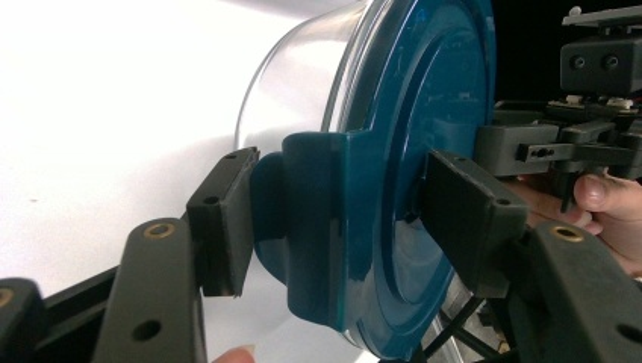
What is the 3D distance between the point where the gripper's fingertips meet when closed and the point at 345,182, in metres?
0.026

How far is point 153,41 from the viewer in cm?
16.7

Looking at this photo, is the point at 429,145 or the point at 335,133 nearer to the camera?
the point at 335,133

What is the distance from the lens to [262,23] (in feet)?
0.760

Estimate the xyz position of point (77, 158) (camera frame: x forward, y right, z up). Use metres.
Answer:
(0.127, -0.095, 0.009)

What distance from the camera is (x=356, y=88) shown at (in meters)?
0.089

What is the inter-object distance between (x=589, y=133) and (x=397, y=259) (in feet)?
0.393

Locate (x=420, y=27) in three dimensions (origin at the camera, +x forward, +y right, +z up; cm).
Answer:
(9.4, 2.9, 4.4)

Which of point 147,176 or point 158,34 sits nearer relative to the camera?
point 147,176

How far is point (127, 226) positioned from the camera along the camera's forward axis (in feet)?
0.431

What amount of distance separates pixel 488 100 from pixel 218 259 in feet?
0.508

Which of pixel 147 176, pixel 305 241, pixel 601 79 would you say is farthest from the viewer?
pixel 601 79

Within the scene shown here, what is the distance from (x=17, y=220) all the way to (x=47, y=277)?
0.071 feet

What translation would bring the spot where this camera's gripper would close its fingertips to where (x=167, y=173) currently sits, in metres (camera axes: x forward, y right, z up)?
(0.042, -0.075, -0.001)

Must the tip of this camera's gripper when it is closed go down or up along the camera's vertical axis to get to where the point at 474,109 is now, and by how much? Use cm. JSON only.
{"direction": "up", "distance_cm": 3.0}

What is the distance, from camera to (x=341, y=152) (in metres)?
0.081

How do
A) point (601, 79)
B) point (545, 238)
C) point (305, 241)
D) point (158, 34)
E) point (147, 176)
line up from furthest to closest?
point (601, 79) → point (158, 34) → point (147, 176) → point (305, 241) → point (545, 238)

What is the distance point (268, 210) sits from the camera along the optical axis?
0.324ft

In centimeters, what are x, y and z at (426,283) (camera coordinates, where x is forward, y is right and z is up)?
(15.3, 4.9, -4.7)

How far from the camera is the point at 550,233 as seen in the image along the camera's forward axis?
0.069m

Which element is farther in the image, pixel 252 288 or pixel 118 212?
pixel 252 288

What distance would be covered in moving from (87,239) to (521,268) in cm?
13.9

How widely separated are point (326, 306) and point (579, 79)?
0.745ft

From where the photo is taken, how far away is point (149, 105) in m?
0.154

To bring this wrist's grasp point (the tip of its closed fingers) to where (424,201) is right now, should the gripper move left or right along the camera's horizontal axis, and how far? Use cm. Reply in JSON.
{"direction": "right", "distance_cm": 3.2}

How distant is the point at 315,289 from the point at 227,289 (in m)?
0.025

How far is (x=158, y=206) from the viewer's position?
142mm
